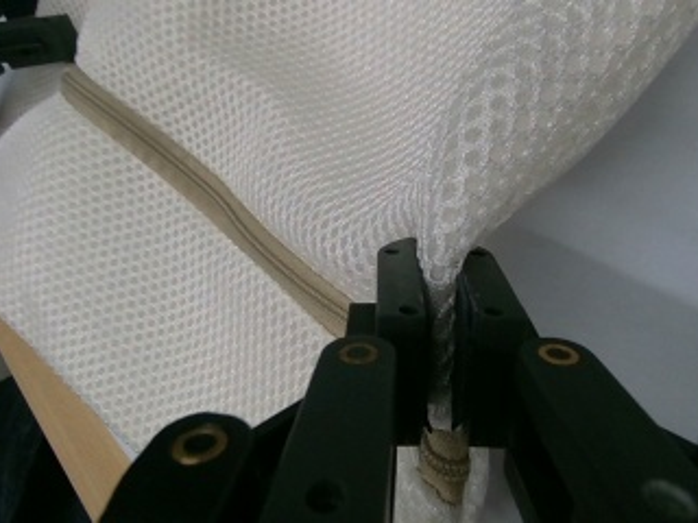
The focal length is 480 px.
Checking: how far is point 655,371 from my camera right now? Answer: 12.4 cm.
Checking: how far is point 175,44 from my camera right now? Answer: 20.0 cm.
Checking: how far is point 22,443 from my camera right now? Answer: 29.8 cm.
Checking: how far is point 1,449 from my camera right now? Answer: 31.2 cm.
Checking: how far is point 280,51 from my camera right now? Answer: 19.0 cm.
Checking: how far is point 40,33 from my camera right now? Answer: 28.1 cm.
